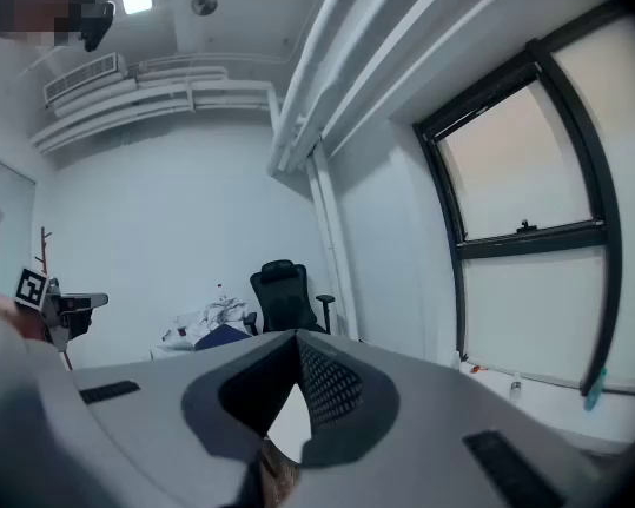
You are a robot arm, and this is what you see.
From the spot at 333,259, how far is the spot at 288,321, in meters? Answer in JSON.
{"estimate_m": 0.661}
From the spot at 409,200, how far is the spot at 427,265, in meters? Answer in JSON.
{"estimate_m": 0.380}
From the spot at 405,275, how far is the spot at 133,289, in meters? Answer in JSON.
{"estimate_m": 2.140}
What's the depth of the spot at 288,321 in this frame, in meters? Answer in JSON.
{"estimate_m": 1.492}
Would the spot at 427,265 be farther from the viewpoint than the spot at 326,215? Answer in JSON.
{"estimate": false}
How far does the camera sit from the spot at 405,275, in meters? Answer in JSON.
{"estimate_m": 1.111}
At what distance from the camera does the spot at 133,289 appear, in meters? Answer in JSON.
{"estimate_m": 1.066}
